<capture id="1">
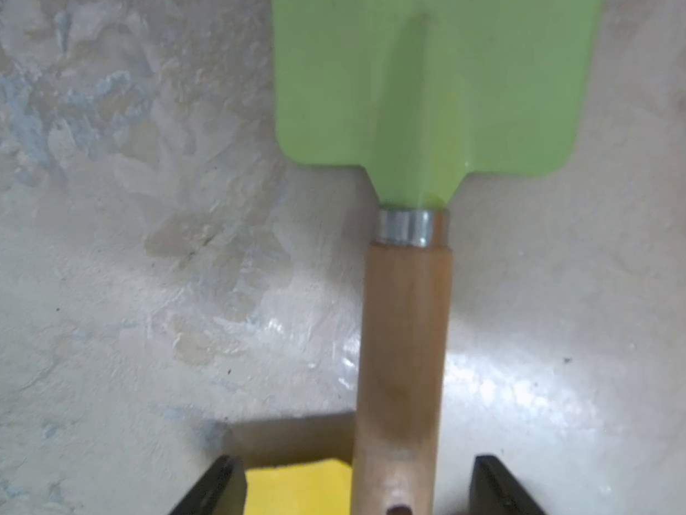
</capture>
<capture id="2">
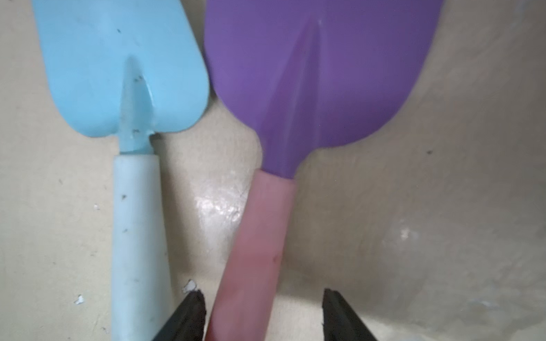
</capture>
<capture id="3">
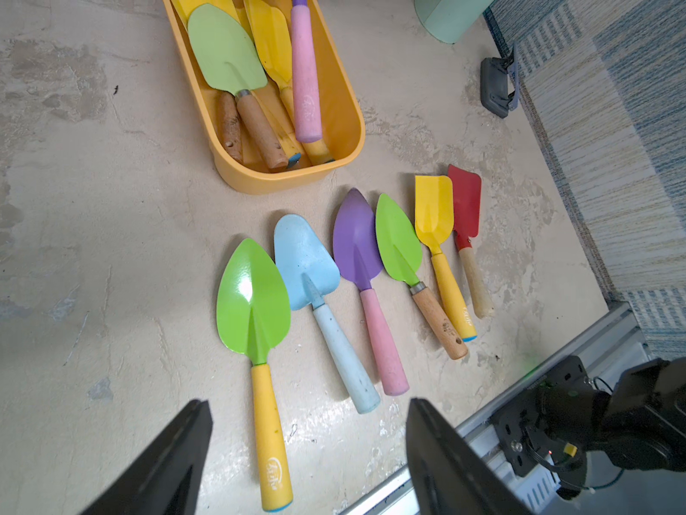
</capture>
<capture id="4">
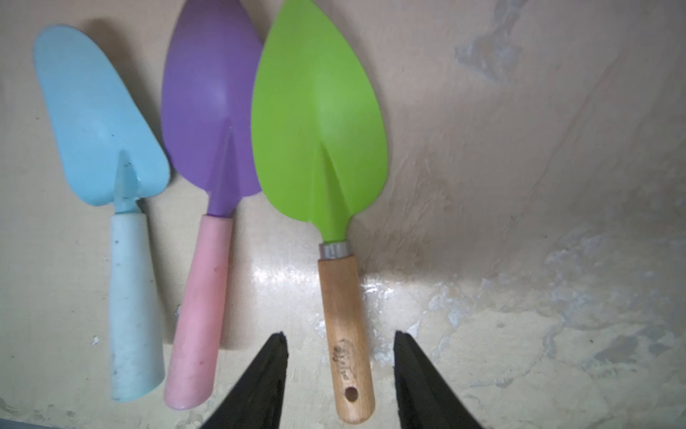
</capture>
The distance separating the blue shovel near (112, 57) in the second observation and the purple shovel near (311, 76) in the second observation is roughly 3.3 in.
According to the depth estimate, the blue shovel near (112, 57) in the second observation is 3.8 in from the camera.
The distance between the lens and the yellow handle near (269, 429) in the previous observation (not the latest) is 9.6 in.
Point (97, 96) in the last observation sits 5.6 in from the camera.
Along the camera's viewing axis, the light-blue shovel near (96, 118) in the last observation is 5.8 in out.
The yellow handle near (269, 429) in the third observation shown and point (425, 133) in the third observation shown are 16.4 in apart.
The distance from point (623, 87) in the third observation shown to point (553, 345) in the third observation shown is 16.4 in.
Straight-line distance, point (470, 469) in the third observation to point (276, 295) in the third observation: 9.0 in.
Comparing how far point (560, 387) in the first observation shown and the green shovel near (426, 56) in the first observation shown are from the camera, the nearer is the green shovel near (426, 56) in the first observation shown.
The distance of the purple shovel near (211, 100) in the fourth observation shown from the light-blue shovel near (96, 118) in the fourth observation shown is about 3.0 in.
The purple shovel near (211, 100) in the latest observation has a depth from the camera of 5.5 in.
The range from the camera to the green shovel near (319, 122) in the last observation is 5.3 in.
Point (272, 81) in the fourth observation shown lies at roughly 5.0 in from the camera.
